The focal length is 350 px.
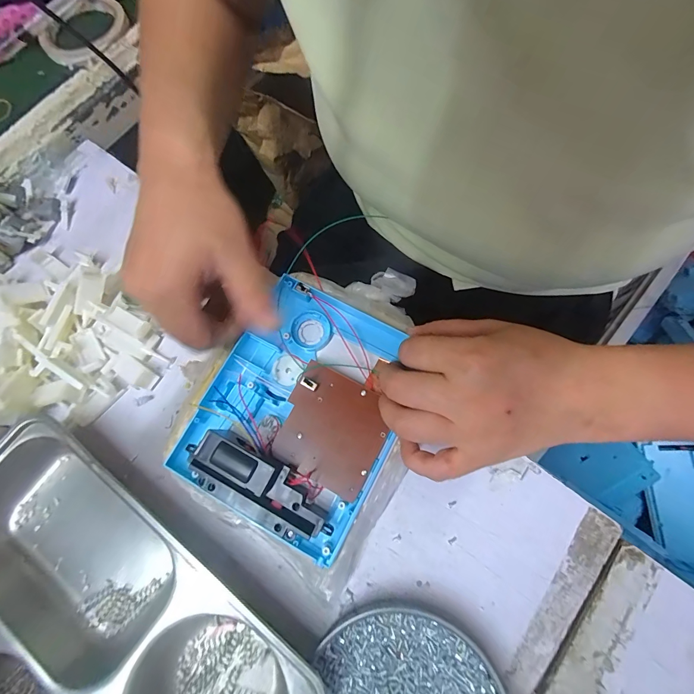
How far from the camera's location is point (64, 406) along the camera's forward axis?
293 millimetres

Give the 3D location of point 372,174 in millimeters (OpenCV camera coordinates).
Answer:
(17, -117, 239)

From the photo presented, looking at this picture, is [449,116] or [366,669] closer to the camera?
[449,116]

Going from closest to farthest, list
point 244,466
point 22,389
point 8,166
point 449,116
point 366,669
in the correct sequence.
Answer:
point 449,116, point 244,466, point 366,669, point 22,389, point 8,166

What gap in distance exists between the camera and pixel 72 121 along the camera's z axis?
36.4cm

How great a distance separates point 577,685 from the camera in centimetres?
23.3

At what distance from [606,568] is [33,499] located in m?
0.431

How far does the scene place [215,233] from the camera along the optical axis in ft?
0.692

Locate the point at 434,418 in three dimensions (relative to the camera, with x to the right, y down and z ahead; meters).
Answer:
(0.051, 0.041, 0.205)

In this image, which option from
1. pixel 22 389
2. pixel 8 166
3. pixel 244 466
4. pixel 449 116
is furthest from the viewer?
pixel 8 166

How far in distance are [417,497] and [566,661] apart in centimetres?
13.7

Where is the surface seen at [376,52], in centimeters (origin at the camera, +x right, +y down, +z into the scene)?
(1.5, -15.3, 18.4)

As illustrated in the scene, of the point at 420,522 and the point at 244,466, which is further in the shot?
the point at 420,522

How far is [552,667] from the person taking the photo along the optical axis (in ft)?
0.782

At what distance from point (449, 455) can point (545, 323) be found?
20.9cm

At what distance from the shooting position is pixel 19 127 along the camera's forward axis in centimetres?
35.6

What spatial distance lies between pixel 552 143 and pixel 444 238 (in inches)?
3.66

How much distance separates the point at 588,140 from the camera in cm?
16.5

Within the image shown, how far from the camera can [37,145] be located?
352mm

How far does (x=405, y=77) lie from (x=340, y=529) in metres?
0.269

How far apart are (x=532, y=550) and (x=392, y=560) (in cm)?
10.4

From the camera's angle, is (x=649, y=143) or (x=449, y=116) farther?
(x=449, y=116)

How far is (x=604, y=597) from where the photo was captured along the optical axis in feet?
0.812
